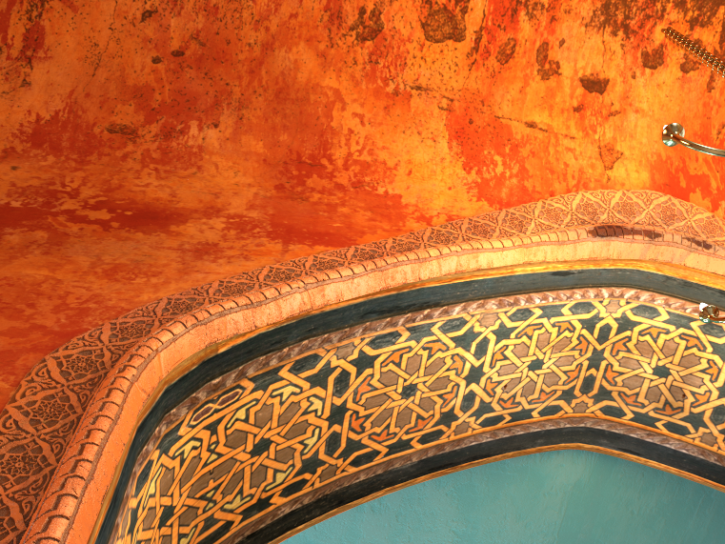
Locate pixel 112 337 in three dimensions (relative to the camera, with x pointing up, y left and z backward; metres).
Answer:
(-0.20, 0.70, -2.53)

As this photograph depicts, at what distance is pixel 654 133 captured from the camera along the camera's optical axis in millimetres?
3953

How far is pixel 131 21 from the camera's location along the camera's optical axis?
152 inches

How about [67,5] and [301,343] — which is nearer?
[301,343]

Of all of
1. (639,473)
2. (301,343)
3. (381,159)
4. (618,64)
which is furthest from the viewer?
(639,473)

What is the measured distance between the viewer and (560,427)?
4.02 meters

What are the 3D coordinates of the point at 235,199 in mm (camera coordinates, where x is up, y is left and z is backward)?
(290, 502, -3493)

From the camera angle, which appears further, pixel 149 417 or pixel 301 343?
pixel 301 343

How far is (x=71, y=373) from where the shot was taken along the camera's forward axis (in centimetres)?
235

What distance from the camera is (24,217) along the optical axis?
124 inches

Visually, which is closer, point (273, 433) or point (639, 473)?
point (273, 433)

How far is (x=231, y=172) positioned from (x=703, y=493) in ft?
10.2

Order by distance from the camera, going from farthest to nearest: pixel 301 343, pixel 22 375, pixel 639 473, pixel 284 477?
pixel 639 473
pixel 284 477
pixel 301 343
pixel 22 375

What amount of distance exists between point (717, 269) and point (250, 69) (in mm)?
2320

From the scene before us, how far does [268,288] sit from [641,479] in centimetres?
266

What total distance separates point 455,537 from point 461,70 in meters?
2.52

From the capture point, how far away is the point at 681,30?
395 centimetres

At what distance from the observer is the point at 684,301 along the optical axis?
3.63 metres

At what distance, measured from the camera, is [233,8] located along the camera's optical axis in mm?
3889

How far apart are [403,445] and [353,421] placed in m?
0.37

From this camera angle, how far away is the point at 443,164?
375 cm

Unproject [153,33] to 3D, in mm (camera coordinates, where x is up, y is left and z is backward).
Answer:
(1032, 897, -3855)

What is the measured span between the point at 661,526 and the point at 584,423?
40.9 inches
